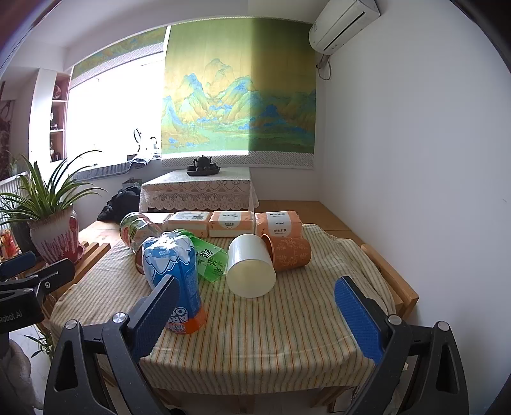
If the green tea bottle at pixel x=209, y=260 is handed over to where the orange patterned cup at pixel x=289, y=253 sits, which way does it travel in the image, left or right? right
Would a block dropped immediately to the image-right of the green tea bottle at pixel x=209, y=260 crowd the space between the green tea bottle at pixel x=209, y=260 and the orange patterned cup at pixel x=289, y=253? yes
